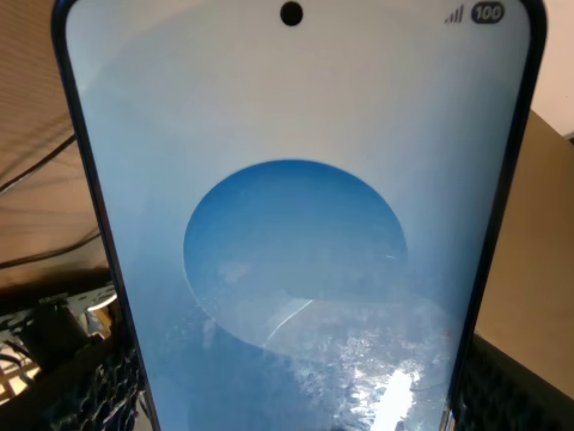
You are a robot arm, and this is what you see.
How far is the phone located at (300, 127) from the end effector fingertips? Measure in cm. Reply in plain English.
The distance separating the phone from the fingertips is 5.7cm.
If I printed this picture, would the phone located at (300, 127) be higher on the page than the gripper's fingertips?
Yes.
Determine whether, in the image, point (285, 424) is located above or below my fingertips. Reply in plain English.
Point (285, 424) appears below the fingertips in the image.
